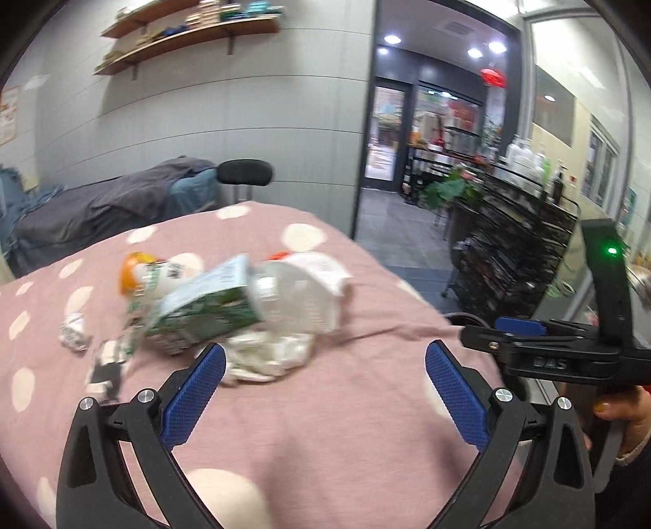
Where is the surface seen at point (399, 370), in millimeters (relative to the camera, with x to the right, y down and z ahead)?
(61, 81, 192)

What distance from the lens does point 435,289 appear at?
155.4 cm

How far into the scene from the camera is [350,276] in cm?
31.5

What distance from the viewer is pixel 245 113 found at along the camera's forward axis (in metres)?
1.06

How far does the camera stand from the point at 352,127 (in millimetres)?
1119

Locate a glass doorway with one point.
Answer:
(387, 134)

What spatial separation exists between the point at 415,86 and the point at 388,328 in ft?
15.22

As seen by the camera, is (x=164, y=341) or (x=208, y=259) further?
(x=208, y=259)

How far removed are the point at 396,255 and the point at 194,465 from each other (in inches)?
87.27

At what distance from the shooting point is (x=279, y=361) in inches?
7.80

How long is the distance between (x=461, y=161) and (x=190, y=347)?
4.68 m

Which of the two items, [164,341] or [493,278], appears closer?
[164,341]

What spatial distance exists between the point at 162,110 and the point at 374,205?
2.98 meters

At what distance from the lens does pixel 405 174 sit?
4.11 m

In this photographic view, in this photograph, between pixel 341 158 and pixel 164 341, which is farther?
pixel 341 158

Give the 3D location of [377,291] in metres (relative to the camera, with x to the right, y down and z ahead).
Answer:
(0.060, 0.021, 0.292)

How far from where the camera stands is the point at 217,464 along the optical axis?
118mm

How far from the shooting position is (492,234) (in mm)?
1063
